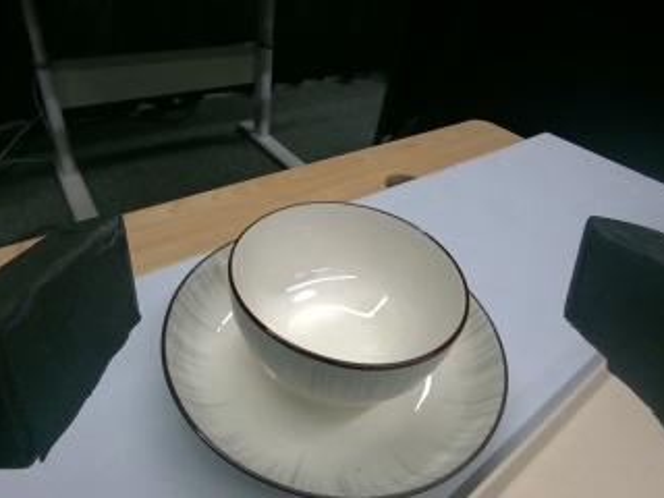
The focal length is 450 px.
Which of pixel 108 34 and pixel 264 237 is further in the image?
pixel 108 34

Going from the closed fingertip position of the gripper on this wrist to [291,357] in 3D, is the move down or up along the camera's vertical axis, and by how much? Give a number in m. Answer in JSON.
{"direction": "down", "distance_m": 0.041}

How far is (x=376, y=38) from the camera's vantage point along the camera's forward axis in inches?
92.62

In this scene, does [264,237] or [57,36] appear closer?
[264,237]

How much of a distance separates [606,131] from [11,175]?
70.22 inches

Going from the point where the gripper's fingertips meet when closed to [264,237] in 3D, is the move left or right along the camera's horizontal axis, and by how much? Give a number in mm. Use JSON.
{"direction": "left", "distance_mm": 43}

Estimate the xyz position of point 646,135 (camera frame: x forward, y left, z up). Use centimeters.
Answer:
(78.5, -54.1, 19.5)

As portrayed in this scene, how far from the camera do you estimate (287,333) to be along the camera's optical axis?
268mm

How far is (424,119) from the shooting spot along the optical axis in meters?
1.35

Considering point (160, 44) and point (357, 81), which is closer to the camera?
point (160, 44)

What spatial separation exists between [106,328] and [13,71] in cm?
167.4

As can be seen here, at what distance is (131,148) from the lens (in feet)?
5.72

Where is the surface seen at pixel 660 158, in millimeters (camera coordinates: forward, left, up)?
(771, -556, 153)

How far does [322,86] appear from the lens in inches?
95.71

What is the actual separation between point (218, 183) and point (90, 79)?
51.8 cm

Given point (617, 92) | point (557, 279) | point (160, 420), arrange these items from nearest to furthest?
point (160, 420) → point (557, 279) → point (617, 92)

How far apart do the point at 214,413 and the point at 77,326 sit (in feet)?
0.52

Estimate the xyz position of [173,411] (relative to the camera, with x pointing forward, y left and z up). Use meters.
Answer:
(0.226, 0.081, -0.083)

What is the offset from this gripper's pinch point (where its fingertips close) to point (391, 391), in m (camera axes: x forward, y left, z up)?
(0.078, -0.018, -0.058)

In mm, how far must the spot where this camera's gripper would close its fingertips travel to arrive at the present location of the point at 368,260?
167

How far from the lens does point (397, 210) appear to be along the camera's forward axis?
404mm

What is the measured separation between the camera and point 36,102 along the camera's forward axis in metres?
1.44

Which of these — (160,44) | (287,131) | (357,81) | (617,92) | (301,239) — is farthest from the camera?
(357,81)

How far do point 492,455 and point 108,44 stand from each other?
184.5cm

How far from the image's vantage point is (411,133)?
1.41 m

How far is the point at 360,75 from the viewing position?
2458 mm

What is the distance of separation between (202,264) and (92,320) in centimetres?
19.9
